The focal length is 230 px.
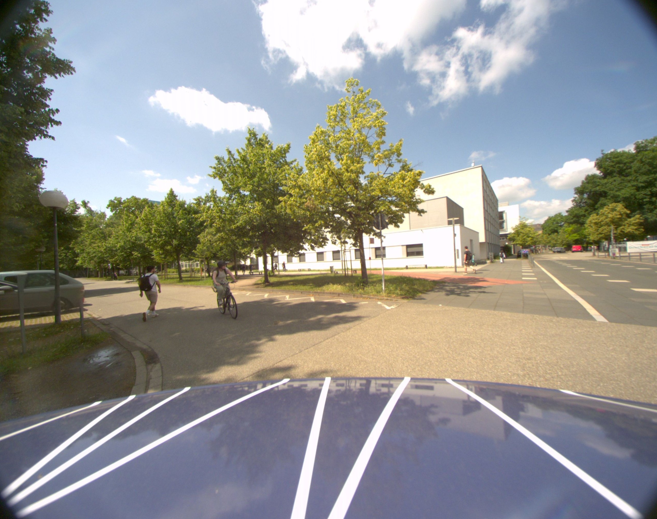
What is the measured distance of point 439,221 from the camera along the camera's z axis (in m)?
27.8

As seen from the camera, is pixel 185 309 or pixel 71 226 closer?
pixel 185 309

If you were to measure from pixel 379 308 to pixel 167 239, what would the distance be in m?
21.4

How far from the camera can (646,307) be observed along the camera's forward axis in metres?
6.12

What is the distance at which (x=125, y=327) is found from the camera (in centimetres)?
723

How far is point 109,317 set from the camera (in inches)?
352

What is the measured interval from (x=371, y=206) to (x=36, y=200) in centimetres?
1020

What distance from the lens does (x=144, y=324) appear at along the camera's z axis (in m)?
7.13

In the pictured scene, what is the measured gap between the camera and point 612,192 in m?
41.4

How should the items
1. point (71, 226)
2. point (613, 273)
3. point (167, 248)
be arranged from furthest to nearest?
1. point (167, 248)
2. point (71, 226)
3. point (613, 273)

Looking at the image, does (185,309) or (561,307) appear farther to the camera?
(185,309)

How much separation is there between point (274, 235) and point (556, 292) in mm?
13922

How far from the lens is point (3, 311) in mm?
8302

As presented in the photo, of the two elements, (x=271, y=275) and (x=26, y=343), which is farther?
(x=271, y=275)

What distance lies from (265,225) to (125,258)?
29.9 metres

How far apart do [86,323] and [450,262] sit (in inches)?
1085

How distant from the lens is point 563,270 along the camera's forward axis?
16576mm

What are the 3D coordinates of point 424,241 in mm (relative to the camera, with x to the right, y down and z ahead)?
(10992, -2051, 26857)

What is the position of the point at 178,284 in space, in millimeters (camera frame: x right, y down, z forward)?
(-12664, 2098, 19791)

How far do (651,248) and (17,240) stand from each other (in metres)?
76.2

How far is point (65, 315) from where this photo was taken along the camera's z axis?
32.3 ft

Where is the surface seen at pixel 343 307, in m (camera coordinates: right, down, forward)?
(0.49, 1.59, 7.71)

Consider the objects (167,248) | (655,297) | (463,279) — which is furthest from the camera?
(167,248)
